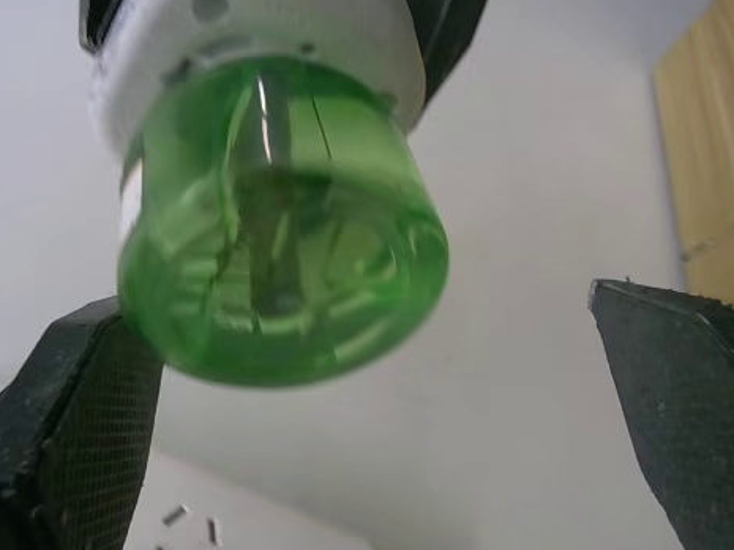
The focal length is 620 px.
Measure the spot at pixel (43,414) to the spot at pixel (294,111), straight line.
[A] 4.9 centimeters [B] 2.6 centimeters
A
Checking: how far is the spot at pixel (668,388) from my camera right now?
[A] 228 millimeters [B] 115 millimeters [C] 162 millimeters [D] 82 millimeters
D
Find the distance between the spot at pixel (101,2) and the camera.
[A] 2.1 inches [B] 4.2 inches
B
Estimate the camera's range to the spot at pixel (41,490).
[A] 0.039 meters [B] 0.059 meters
B
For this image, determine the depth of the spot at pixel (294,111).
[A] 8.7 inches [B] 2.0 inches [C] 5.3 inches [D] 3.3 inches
D
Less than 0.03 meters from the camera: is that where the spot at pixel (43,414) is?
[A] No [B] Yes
A
